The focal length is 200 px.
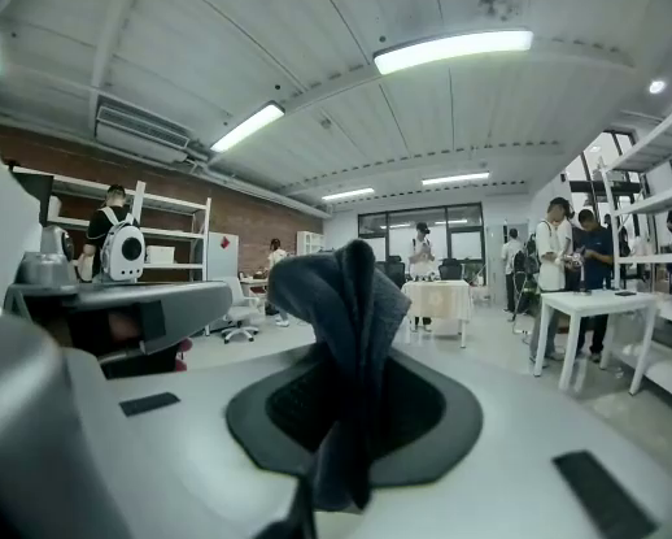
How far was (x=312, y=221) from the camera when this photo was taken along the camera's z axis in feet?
19.695

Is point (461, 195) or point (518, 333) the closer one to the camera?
point (518, 333)

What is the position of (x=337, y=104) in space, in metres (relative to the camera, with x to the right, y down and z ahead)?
(-0.025, -1.985, 1.901)

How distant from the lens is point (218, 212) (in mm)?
3503

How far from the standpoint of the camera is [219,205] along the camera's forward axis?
350.1 centimetres

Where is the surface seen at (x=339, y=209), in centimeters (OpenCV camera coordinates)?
(8.3, -184.7, 588.7)

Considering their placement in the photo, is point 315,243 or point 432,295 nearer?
point 432,295

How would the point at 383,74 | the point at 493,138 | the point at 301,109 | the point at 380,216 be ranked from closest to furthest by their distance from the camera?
the point at 383,74
the point at 301,109
the point at 493,138
the point at 380,216

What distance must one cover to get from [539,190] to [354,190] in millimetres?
4504

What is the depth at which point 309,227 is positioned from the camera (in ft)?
19.438

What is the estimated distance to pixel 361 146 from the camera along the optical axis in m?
2.818

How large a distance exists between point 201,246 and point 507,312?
19.424ft

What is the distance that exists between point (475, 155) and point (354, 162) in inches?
87.60

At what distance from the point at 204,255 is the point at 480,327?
449.8 cm

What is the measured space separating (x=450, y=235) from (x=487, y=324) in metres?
2.542

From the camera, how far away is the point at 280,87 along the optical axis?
1614 mm

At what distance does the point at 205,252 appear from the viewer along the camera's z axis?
2672 mm

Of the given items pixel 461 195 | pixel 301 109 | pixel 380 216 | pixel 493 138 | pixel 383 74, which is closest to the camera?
pixel 383 74

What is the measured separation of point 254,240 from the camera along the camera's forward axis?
4.319 m

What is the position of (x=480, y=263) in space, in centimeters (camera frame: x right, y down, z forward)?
(372.2, -8.6, 429.2)

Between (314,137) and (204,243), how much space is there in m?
2.302

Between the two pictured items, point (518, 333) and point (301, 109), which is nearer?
point (301, 109)

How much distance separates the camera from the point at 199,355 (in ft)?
6.886
